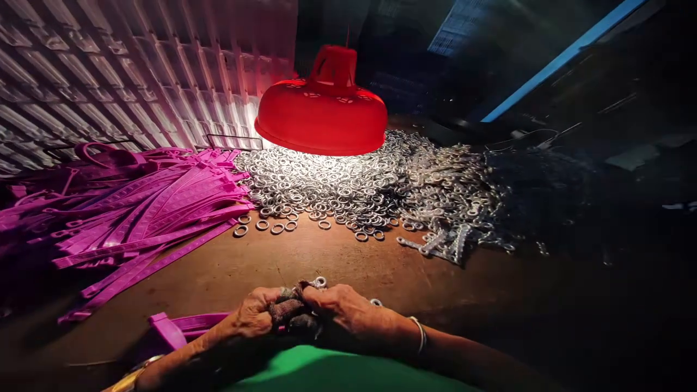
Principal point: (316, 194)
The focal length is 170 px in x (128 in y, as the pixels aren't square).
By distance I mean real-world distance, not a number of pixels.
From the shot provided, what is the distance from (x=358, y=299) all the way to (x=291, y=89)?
1.383 ft

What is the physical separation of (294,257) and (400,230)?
28.0cm

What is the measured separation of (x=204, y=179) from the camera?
15.59 inches

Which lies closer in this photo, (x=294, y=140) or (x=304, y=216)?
(x=294, y=140)

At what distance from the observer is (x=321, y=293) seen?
0.23 m

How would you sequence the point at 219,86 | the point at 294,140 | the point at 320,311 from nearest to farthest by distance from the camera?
1. the point at 320,311
2. the point at 294,140
3. the point at 219,86

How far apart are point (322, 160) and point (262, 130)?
23.4 cm

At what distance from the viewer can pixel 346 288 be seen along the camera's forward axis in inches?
9.66

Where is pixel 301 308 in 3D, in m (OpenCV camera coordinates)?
(-0.020, 0.197, 0.220)

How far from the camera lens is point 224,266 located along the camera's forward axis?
0.33 meters

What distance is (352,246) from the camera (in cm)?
38.6

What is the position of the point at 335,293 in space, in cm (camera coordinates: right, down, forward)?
(2.4, 17.5, 22.6)

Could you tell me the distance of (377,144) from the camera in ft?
1.09

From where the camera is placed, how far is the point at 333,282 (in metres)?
0.33

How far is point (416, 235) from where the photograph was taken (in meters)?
0.44

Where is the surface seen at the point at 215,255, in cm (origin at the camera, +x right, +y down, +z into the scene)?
(-20.3, 16.0, 33.7)

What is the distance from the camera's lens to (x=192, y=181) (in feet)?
1.22

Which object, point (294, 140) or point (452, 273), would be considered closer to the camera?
point (294, 140)

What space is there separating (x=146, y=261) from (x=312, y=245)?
0.31 meters

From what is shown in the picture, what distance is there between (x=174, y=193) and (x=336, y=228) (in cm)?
35.5

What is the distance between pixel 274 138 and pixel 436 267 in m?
0.49

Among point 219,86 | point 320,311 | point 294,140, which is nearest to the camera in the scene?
point 320,311
